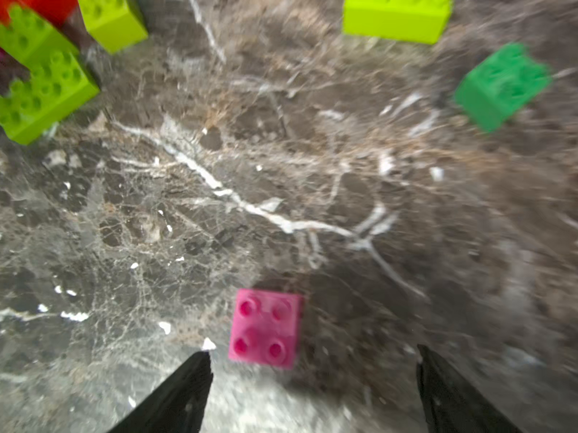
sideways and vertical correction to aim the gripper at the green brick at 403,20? 5.6 centimetres to the right, then 12.7 centimetres up
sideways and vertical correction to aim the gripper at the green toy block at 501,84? 10.5 centimetres to the right, then 9.2 centimetres up
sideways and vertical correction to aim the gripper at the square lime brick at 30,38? 19.4 centimetres to the left, then 11.9 centimetres up
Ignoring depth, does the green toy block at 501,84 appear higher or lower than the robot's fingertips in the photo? higher
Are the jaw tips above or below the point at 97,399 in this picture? above
